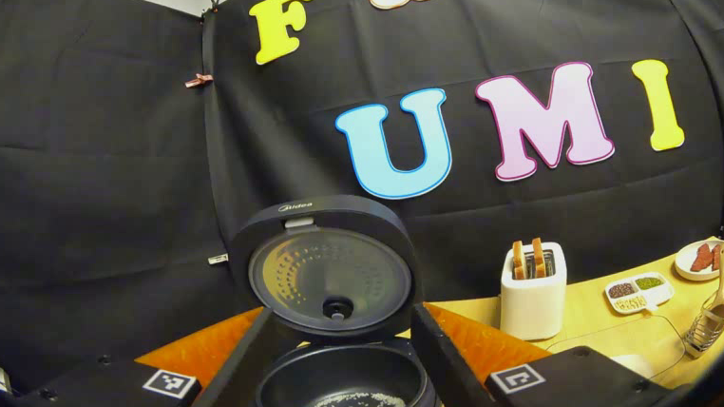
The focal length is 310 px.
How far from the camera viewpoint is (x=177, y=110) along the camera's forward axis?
0.875 metres

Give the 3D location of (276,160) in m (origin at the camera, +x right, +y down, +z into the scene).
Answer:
(-0.278, -0.157, 0.956)

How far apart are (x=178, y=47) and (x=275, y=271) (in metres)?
1.091

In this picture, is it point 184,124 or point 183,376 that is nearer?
point 183,376

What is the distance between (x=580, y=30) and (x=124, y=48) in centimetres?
145.8

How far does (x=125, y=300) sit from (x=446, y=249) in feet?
3.064

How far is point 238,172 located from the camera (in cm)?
100.9

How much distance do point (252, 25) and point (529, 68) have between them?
99.1 centimetres

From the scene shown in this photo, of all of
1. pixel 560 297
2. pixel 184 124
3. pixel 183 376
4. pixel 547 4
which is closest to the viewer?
pixel 183 376

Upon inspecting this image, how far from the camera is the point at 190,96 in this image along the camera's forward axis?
92.5 cm

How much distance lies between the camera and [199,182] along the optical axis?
0.936 metres

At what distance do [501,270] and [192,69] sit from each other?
132.8 cm

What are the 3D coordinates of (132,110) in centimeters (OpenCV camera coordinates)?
(-72.4, -30.9, 71.7)

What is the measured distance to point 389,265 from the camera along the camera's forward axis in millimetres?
368

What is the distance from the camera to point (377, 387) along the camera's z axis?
407mm

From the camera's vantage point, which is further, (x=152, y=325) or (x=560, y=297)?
(x=152, y=325)

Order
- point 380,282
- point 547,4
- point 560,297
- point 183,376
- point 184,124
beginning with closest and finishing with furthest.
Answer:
1. point 183,376
2. point 380,282
3. point 560,297
4. point 547,4
5. point 184,124

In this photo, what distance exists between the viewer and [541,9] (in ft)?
1.980

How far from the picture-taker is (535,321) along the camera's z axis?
0.474 m

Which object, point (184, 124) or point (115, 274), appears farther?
point (184, 124)

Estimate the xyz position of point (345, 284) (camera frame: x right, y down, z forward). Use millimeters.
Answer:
(-21, 126, 400)

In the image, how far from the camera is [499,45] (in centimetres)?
68.6

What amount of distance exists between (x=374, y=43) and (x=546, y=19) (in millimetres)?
550
